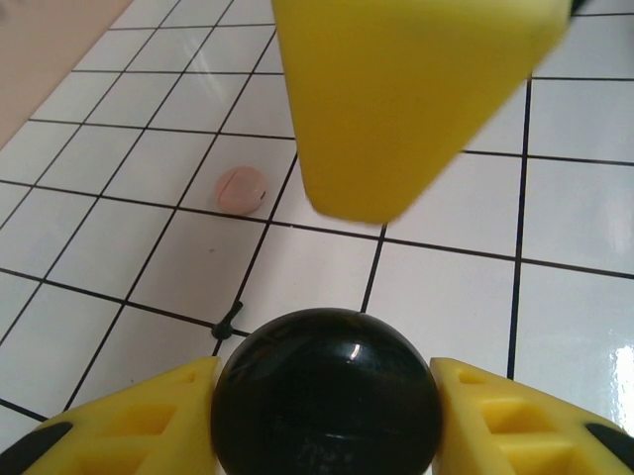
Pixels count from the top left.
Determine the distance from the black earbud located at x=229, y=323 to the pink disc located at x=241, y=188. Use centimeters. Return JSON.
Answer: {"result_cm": 11.9}
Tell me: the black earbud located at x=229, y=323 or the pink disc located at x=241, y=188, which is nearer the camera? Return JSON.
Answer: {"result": "black earbud"}
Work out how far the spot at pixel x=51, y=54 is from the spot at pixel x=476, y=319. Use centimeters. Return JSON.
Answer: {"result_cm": 62.9}
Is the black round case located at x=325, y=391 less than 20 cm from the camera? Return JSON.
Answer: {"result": true}
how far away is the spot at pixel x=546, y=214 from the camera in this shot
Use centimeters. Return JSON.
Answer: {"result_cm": 29.6}
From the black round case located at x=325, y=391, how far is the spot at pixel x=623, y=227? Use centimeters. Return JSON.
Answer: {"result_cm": 30.3}
